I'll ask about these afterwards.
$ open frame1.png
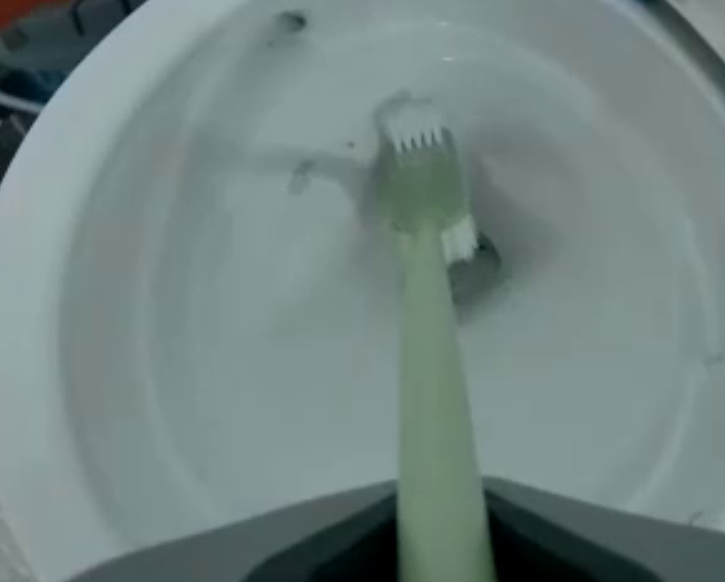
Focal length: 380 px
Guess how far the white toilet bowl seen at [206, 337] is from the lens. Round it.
about 7 inches
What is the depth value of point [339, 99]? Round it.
about 8 inches
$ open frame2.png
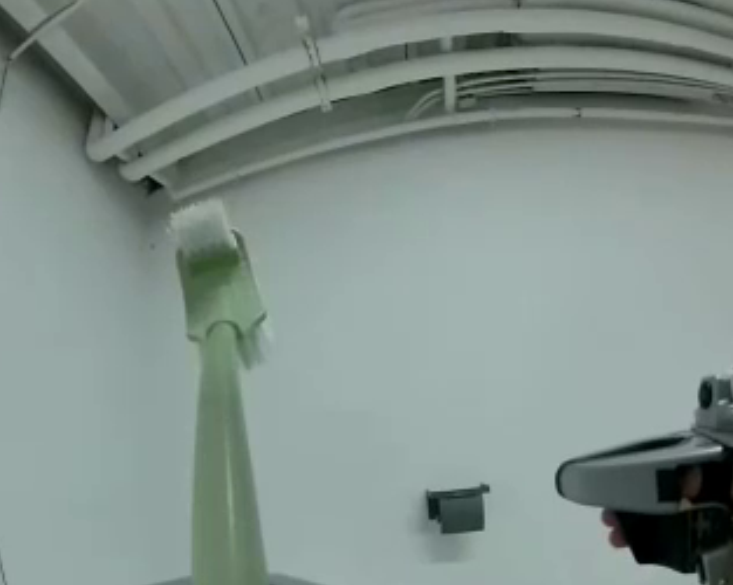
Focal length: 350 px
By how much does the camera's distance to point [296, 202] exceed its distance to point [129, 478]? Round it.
about 25 inches
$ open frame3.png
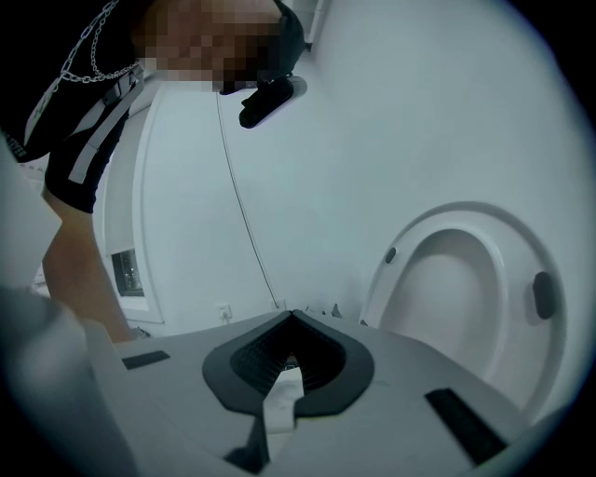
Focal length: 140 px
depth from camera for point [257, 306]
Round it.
about 30 inches
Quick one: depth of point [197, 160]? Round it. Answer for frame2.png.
about 65 inches
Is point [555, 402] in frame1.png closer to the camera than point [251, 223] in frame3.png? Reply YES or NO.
YES
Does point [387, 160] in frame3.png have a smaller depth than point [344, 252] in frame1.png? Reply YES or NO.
NO
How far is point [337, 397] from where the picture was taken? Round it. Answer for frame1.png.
about 8 inches
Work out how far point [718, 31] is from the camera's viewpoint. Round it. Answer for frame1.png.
about 5 inches
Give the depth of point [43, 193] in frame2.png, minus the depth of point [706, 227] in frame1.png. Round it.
27 inches
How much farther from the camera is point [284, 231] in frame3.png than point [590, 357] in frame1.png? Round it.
22 inches
